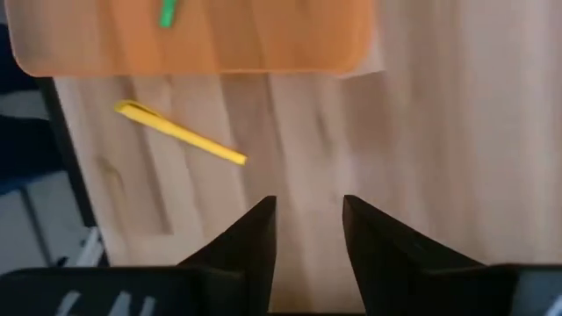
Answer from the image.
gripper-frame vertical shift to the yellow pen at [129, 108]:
up by 0.6 cm
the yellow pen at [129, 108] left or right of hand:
left
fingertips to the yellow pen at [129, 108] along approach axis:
16.9 cm
